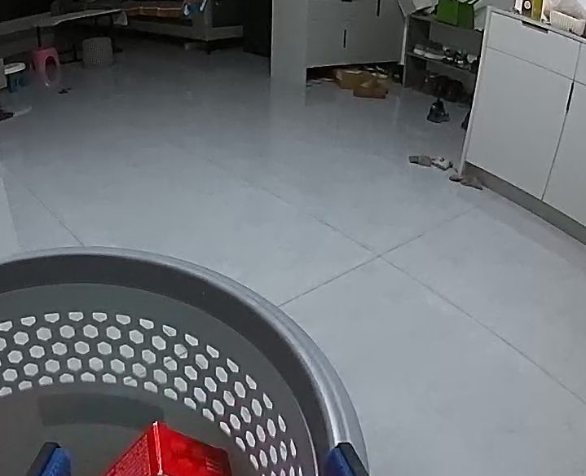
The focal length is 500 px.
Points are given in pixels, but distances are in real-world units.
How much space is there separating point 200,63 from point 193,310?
4.044 meters

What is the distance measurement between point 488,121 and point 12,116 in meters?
2.711

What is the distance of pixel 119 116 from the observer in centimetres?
269.8

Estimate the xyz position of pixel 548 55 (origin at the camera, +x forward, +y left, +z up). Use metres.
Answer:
(1.793, -1.075, 0.794)

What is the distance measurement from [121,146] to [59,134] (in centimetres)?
45.6

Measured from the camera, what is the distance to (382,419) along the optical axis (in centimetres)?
107.4

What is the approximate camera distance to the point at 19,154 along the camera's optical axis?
88.07 inches

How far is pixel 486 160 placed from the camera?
221.2 cm

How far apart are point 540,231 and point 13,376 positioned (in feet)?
7.014

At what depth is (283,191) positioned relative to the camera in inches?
78.02

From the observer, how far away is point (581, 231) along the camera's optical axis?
6.356ft

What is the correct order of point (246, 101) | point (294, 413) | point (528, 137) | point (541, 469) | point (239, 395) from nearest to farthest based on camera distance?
1. point (294, 413)
2. point (239, 395)
3. point (541, 469)
4. point (528, 137)
5. point (246, 101)

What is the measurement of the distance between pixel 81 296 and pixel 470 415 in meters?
1.081

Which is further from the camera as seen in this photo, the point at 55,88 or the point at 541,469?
the point at 55,88

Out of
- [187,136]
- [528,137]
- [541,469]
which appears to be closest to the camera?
[541,469]

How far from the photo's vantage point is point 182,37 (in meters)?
4.687

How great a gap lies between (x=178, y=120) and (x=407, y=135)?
49.84 inches

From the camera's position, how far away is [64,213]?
5.690ft

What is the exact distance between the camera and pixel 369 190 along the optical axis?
2.085 metres

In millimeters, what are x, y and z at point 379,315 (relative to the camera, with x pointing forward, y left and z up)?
(1387, -245, -210)

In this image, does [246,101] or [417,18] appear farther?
[417,18]

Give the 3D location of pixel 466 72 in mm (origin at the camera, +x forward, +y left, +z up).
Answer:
(3399, -1293, 1237)

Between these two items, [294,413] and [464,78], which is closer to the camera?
[294,413]
